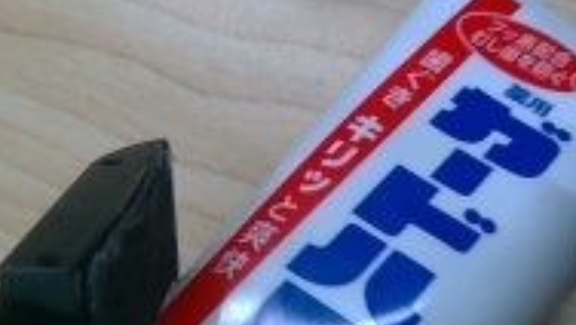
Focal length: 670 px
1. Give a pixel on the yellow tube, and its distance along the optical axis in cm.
I can't find the yellow tube in this picture.
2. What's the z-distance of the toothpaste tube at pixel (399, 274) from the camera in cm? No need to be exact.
roughly 11 centimeters
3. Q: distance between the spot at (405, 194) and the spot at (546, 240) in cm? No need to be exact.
roughly 2 centimeters
